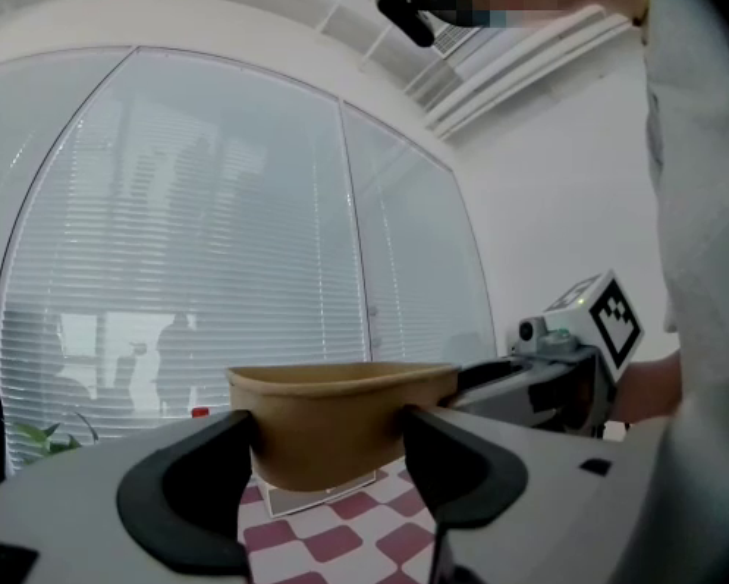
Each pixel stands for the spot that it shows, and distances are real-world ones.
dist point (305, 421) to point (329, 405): 0.01 m
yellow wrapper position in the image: Not visible
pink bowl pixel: Not in frame
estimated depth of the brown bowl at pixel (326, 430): 0.07 m
